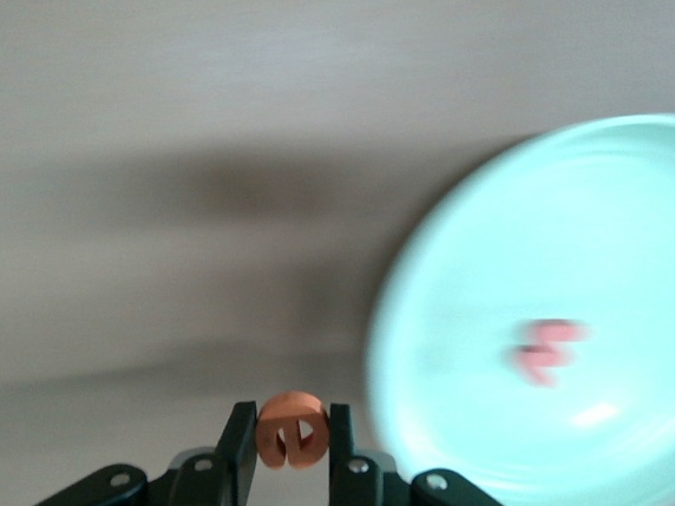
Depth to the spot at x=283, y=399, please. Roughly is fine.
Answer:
15 centimeters.
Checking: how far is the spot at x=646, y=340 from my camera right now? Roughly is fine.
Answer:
22 centimeters.
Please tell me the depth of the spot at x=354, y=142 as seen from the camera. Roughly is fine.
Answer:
19 centimeters.
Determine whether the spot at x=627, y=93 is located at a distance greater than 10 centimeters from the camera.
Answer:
Yes.
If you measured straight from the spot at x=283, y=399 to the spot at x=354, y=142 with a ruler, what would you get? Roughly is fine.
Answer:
10 centimeters.
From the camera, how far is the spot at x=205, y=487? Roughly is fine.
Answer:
11 centimeters.
